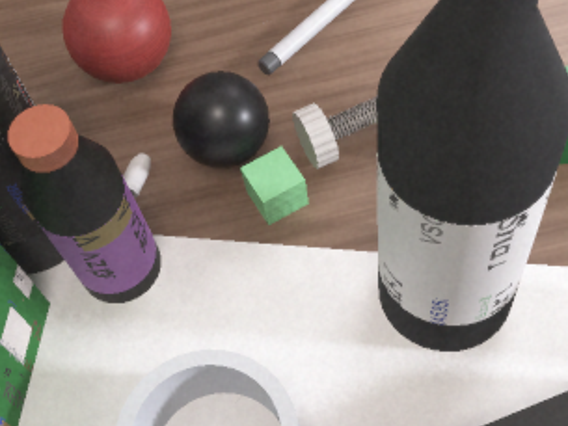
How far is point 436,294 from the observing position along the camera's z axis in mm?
424

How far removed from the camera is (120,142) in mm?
580

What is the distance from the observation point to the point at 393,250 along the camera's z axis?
415 millimetres

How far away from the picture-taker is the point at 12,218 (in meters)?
0.481

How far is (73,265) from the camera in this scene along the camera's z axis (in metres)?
0.482

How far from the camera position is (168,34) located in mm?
580

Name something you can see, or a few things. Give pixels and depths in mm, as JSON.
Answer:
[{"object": "cube", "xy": [274, 185], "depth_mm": 519}, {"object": "bottle", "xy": [475, 101], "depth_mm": 306}]
